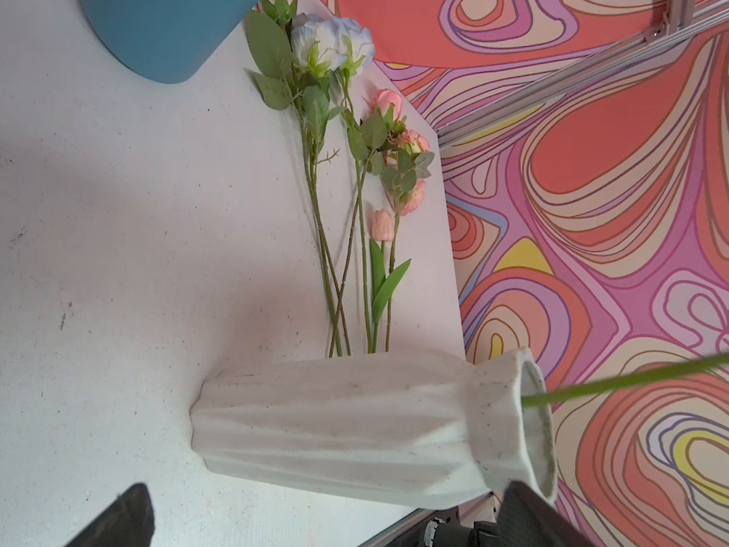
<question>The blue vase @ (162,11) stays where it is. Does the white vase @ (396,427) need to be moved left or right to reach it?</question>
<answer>left</answer>
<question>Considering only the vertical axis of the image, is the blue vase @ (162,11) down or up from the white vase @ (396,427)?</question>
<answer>up</answer>
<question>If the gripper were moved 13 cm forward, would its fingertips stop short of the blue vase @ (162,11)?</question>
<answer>yes</answer>
